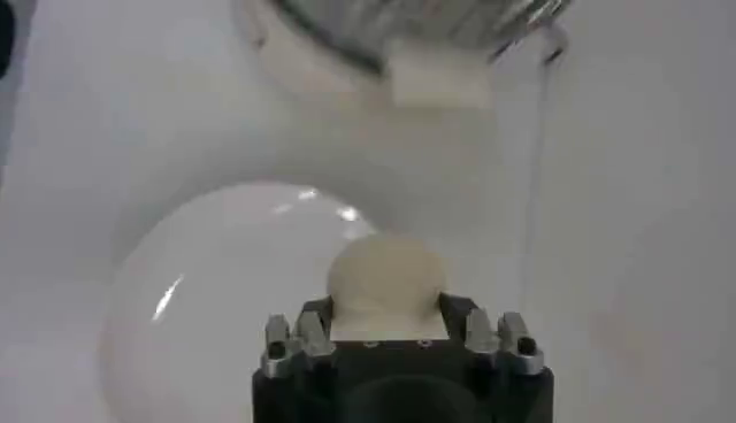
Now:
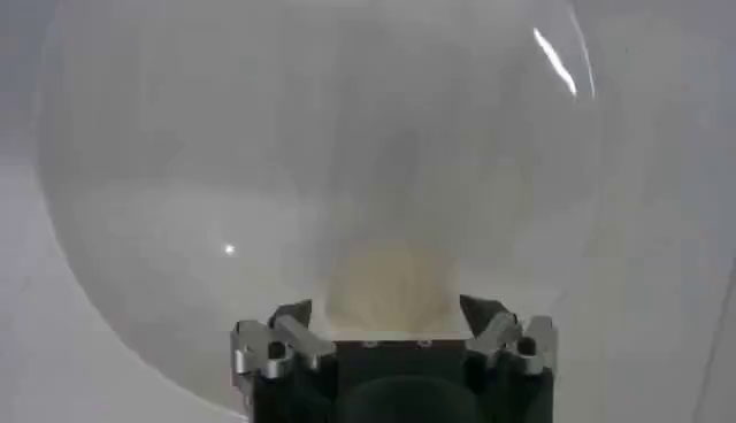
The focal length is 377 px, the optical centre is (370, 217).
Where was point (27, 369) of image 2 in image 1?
out of view
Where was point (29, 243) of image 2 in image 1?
[79, 387]
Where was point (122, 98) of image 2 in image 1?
[147, 305]
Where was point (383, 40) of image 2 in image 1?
[290, 266]
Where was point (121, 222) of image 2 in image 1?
[138, 373]
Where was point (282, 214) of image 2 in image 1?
[231, 361]
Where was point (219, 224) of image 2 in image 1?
[193, 370]
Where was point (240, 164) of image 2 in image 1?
[209, 335]
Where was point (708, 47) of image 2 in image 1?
[475, 253]
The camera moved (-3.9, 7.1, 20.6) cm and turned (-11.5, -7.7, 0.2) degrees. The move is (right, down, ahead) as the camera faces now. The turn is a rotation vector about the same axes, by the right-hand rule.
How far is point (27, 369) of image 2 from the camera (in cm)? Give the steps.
In image 1: out of view, so can't triangulate
Depth by eye: about 20.7 cm
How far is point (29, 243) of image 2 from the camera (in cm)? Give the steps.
In image 1: (79, 387)
Lens distortion: small
Corrected for the turn = (79, 387) rotated by (11.5, 7.7, -0.2) degrees = (168, 293)
Disparity in x = 168 - 29 = 139 px
Pixels from centre = 168 - 370 = -202 px
Depth = (focal length * move right - pixels from centre * move ahead) / disparity = (377 * (-3.9) - (-202) * 20.6) / 139 = (-1470.3 - (-4161.2)) / 139 = 2690.9 / 139 = 19.4 cm
